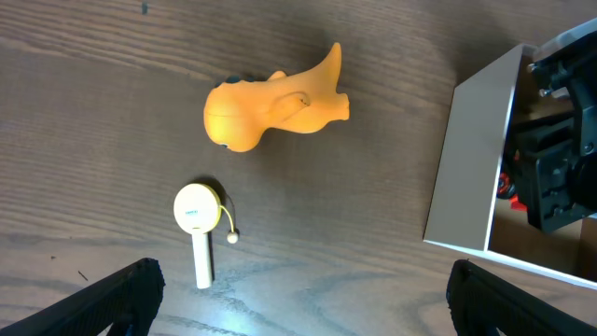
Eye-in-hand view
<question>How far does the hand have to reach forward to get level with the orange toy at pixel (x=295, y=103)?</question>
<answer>7.4 inches</answer>
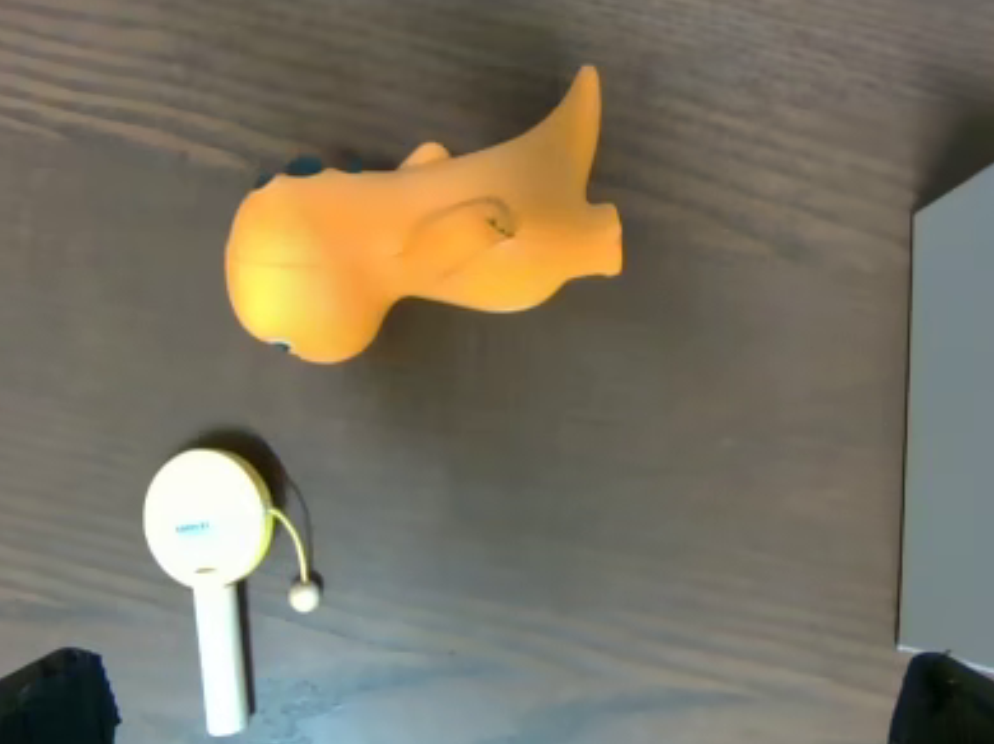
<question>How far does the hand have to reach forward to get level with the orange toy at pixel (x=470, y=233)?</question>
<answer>7.4 inches</answer>
